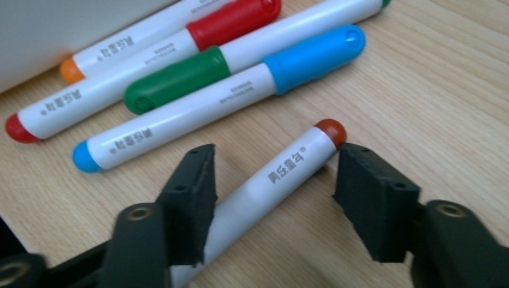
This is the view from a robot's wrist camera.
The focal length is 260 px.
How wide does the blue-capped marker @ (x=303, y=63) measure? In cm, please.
1.4
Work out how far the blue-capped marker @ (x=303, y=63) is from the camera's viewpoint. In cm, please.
11.0
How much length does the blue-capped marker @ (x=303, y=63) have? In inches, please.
5.2
